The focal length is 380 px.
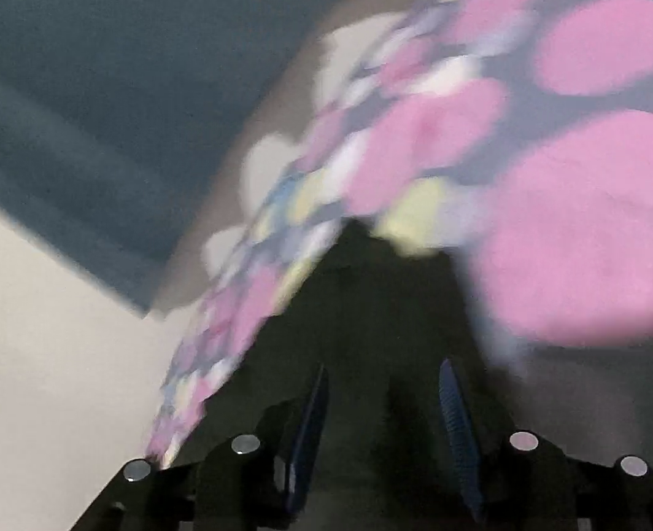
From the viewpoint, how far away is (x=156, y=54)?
0.629m

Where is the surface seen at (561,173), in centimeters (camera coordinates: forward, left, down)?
(17.6, -13.0, -5.3)

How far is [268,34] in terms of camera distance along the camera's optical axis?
639 millimetres

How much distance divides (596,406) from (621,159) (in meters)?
0.122

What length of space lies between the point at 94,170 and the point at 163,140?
0.198 m

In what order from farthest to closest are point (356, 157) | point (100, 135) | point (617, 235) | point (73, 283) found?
point (73, 283) → point (100, 135) → point (356, 157) → point (617, 235)

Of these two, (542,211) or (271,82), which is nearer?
(542,211)

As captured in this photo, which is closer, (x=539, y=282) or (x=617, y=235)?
(x=617, y=235)

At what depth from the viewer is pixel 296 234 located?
0.510 metres

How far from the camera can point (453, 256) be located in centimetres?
23.1

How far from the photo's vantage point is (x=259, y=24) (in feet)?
2.066

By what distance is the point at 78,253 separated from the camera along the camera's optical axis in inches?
34.83

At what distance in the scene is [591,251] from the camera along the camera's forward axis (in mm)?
144

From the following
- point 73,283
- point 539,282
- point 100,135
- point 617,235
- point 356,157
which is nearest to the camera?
point 617,235

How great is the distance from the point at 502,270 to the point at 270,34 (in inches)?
26.62

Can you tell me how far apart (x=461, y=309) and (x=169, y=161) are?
0.740 meters

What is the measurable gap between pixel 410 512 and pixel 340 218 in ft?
0.997

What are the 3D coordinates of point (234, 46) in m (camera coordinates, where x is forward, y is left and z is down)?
(0.636, 0.195, -0.424)

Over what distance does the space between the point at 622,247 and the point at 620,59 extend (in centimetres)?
13.2

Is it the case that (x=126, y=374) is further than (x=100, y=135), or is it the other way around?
(x=126, y=374)

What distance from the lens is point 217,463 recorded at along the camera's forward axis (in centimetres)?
7.5

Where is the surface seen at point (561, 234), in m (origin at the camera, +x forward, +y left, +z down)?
(0.165, -0.119, -0.016)

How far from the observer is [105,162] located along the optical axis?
2.399 feet
